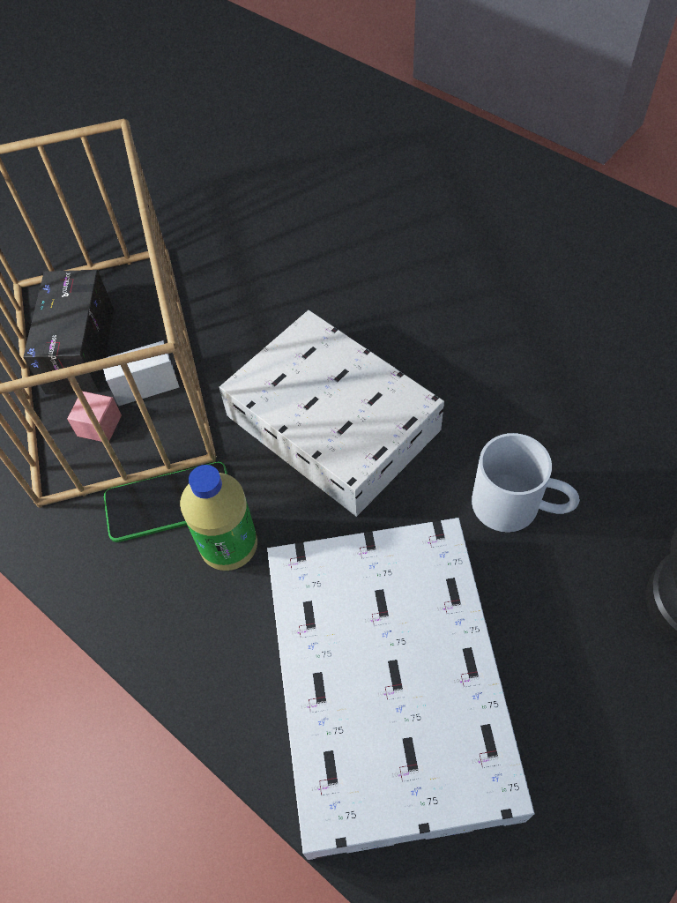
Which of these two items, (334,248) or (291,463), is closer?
(291,463)

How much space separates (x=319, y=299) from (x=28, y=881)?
103.8 cm

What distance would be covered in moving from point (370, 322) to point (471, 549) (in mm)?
339

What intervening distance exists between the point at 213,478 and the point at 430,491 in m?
0.27

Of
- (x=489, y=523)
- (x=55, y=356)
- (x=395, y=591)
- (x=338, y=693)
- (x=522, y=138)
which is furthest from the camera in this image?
(x=522, y=138)

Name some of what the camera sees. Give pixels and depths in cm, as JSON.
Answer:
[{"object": "phone", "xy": [147, 504], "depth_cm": 93.4}, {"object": "bottle", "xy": [219, 518], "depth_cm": 80.6}]

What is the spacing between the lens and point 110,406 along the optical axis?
974 millimetres

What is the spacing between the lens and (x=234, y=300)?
1.10 metres

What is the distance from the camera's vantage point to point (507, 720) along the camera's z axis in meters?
0.75

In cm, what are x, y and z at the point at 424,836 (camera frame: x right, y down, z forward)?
(7.6, 33.8, 72.7)

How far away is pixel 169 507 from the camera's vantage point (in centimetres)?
93.1

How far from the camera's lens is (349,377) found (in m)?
0.95

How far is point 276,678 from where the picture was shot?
833mm

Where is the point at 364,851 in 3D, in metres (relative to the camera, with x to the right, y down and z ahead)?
(0.024, 0.361, 0.747)

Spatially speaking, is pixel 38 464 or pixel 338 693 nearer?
pixel 338 693

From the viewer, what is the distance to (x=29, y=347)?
97.3 cm

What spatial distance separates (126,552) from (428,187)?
26.56 inches

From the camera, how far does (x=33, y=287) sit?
1.13 meters
